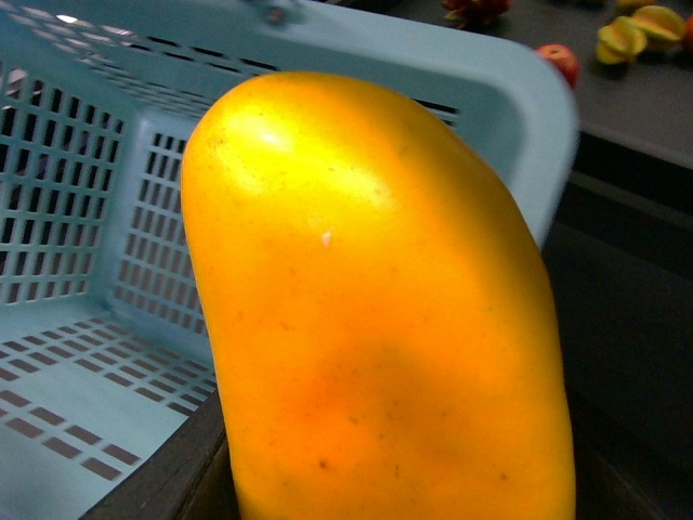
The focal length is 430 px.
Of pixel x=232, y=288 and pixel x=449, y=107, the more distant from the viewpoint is pixel x=449, y=107.
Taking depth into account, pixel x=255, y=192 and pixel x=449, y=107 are 14.7 cm apart.
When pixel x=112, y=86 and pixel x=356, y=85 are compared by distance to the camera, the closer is pixel x=356, y=85.
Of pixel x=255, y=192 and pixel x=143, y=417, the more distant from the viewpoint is pixel x=143, y=417.
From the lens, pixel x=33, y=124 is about 31.1 cm away.
